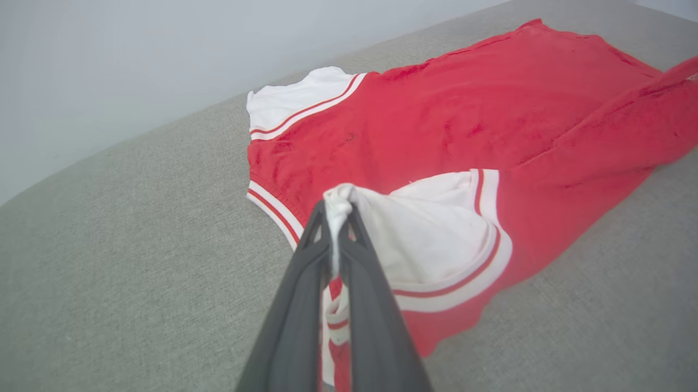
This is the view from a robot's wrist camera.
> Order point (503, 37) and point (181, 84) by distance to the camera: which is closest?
Point (503, 37)
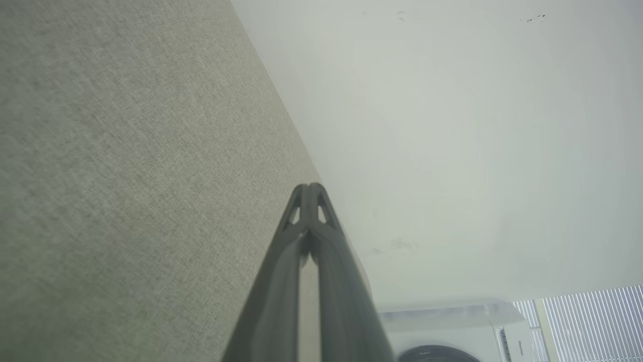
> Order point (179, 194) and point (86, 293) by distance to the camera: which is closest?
Point (86, 293)
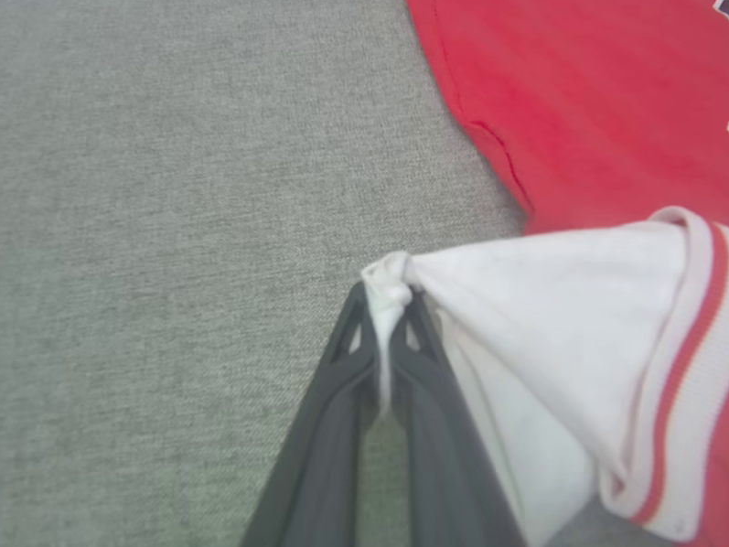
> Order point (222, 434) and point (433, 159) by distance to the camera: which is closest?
Point (222, 434)
